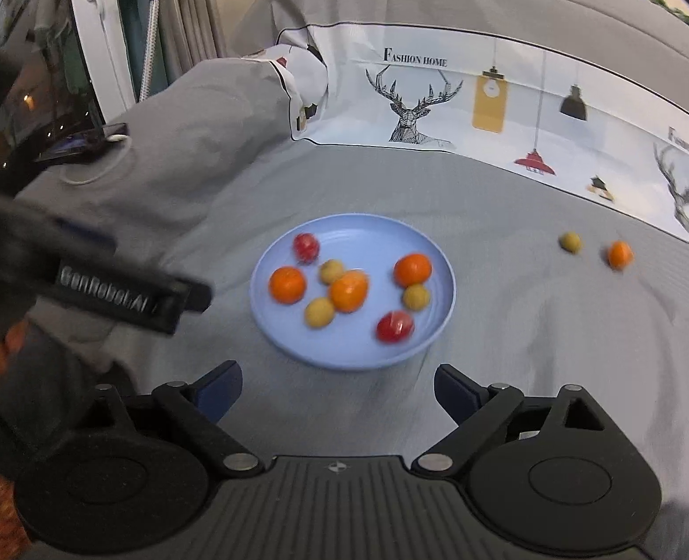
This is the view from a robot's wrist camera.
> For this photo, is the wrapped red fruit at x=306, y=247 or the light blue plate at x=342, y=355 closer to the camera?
The light blue plate
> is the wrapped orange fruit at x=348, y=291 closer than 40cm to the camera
Yes
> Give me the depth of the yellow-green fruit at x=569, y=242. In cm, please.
36.0cm
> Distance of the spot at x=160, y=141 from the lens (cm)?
33.1cm
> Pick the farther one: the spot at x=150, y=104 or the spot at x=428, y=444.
The spot at x=150, y=104
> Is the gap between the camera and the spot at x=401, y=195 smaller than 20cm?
No
